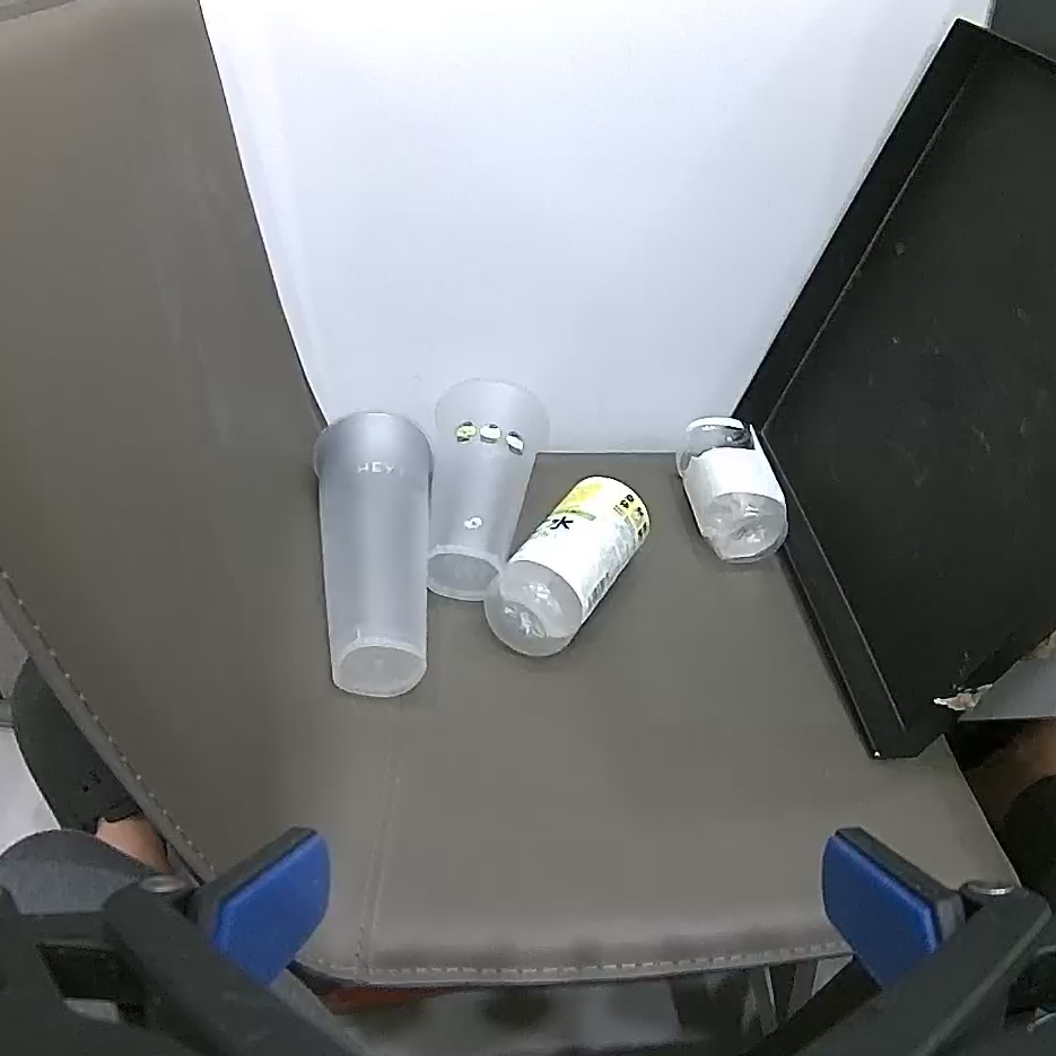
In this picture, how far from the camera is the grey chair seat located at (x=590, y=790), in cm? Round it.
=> 46 cm
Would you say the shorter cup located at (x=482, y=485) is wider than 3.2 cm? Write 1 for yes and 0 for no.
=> 1
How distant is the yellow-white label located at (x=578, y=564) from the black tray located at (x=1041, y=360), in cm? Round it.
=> 31 cm
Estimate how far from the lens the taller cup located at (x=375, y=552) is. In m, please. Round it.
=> 0.49 m
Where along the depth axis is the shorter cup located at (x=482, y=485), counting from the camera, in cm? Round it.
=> 55 cm
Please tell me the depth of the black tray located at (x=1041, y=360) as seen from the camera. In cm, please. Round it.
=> 43 cm
